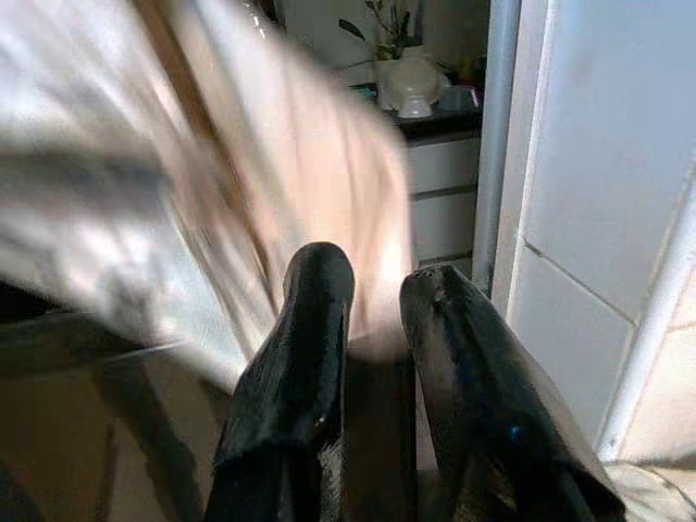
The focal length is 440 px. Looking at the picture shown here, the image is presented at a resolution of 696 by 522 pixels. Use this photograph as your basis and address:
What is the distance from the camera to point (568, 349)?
299 mm

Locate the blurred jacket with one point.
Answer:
[219,164]

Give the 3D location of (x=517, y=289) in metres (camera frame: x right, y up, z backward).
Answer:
(0.131, -0.026, -0.338)

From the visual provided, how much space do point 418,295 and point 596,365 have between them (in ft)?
0.803

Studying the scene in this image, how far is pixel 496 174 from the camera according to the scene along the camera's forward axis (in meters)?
0.325

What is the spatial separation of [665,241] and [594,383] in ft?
0.364

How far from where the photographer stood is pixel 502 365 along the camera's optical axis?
6.3cm

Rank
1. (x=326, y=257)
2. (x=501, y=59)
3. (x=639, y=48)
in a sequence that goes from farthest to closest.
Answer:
(x=501, y=59)
(x=639, y=48)
(x=326, y=257)

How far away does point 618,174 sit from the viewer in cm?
23.5

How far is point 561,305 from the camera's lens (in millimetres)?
297

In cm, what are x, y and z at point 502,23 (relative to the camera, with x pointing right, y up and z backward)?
(10.4, 15.3, -28.9)

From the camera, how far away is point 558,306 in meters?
0.300

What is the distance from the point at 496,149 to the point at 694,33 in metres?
0.139

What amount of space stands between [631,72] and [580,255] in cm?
10.6

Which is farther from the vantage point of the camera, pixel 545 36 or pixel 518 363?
pixel 545 36

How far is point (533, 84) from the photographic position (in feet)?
0.905

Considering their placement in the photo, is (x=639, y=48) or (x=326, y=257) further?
(x=639, y=48)

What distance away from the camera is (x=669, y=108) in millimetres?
201
